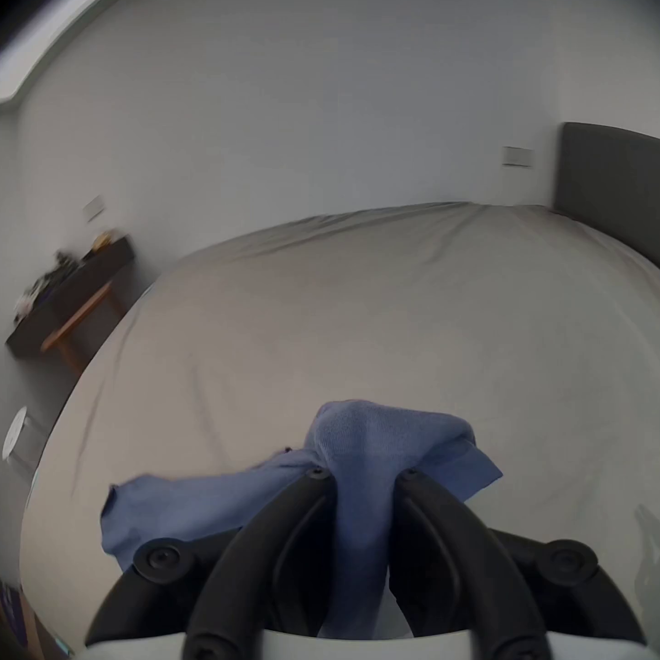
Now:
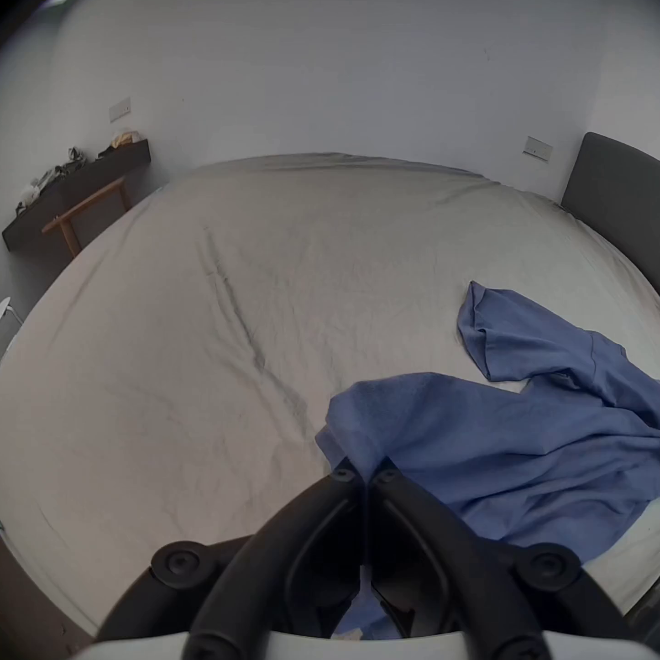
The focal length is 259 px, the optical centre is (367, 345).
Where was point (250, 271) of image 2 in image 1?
[240, 423]
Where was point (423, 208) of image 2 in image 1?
[415, 278]
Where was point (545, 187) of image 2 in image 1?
[534, 195]
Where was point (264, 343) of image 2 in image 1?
hidden
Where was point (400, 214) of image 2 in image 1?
[390, 296]
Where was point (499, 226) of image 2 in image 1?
[501, 273]
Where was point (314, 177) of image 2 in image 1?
[294, 259]
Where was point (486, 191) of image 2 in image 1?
[476, 223]
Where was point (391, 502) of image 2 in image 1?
on the gripper
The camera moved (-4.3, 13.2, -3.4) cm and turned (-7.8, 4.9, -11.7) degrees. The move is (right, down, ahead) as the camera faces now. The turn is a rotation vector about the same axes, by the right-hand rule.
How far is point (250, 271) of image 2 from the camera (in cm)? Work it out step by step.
Same point in image 1: (240, 423)
Lens distortion: too large to triangulate
Depth by eye ≈ 34.3 cm
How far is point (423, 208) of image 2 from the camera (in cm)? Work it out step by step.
Same point in image 1: (415, 278)
Lens distortion: too large to triangulate
Depth by eye ≈ 56.4 cm
